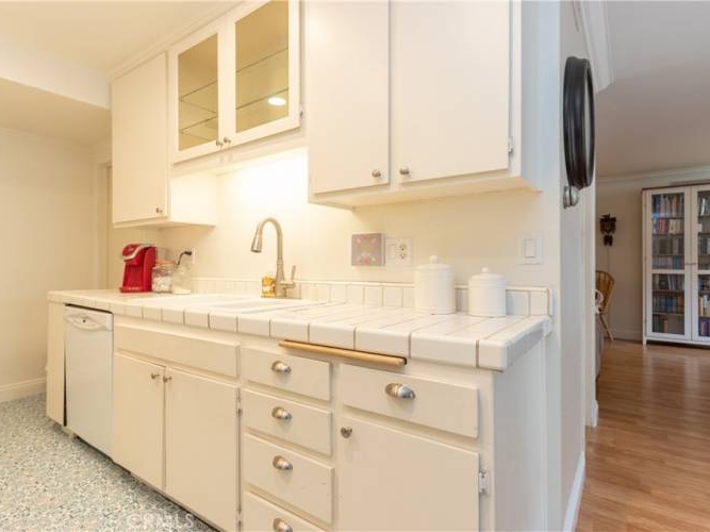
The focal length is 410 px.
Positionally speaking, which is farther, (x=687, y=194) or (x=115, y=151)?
(x=687, y=194)

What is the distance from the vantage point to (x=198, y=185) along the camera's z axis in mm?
2410

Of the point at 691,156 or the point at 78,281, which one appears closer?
the point at 78,281

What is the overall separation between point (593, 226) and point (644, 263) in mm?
3712

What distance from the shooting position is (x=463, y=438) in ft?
3.22

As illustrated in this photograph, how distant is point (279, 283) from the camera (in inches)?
81.2

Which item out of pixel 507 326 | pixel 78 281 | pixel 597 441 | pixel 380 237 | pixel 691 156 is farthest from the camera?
pixel 691 156

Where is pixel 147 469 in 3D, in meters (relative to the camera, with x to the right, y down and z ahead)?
(-0.90, 0.88, 1.69)

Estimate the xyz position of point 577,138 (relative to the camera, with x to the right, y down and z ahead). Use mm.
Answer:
(759, -437, 1458)

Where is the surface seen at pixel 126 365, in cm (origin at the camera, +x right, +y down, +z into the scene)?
(-105, 46, 180)

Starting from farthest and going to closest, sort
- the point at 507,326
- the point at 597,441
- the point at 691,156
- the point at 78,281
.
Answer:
the point at 691,156 > the point at 78,281 > the point at 597,441 > the point at 507,326

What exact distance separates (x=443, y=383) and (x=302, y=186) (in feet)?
4.55

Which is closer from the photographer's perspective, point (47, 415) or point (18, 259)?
point (47, 415)

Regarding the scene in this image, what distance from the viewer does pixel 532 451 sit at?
4.63ft

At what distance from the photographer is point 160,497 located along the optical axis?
5.74 feet

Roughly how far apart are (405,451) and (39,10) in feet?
8.64

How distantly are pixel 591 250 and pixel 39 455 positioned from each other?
11.6 ft

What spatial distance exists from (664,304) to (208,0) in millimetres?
6396

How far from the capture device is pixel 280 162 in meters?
2.19

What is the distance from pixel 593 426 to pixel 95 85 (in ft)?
13.2

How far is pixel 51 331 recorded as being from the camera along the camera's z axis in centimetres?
239

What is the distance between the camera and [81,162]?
3426 mm

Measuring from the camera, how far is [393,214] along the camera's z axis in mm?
1789
